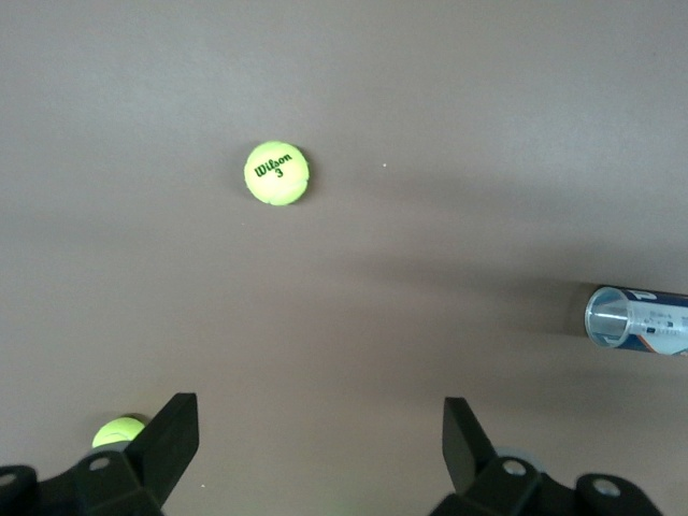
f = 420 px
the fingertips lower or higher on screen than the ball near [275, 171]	lower
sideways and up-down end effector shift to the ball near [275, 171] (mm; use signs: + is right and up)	(-64, +133)
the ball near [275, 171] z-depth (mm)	430
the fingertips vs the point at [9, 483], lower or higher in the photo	higher
